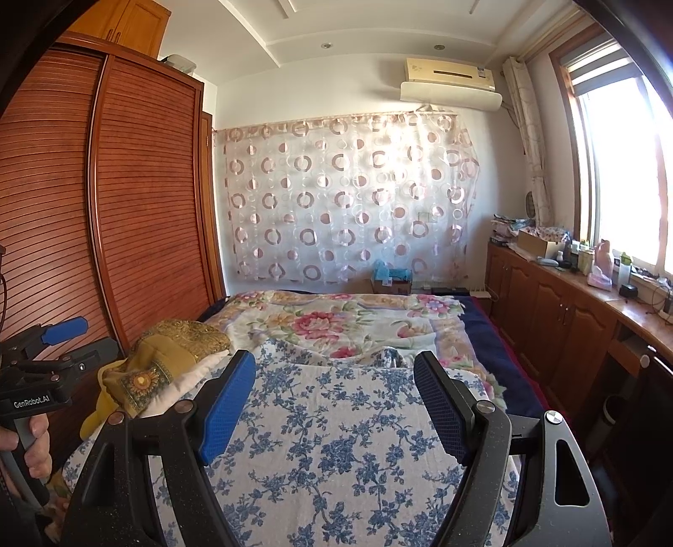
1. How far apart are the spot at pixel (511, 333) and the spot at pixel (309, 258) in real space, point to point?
176 cm.
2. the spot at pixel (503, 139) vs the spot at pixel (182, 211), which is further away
The spot at pixel (503, 139).
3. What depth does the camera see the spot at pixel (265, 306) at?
148 cm.
